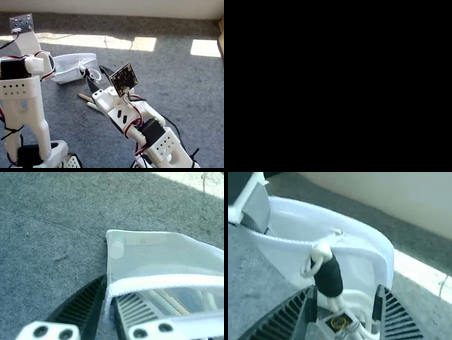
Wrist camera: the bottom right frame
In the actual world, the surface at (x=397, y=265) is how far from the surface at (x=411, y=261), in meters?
Roughly 0.031m.
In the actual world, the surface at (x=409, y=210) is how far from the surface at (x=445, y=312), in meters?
Roughly 0.254m.
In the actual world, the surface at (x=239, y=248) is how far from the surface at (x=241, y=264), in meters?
Roughly 0.049m.
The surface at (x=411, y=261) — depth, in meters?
Roughly 0.423m.
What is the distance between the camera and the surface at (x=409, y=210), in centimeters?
That's 51.3cm.
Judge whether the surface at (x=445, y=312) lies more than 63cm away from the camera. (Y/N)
N
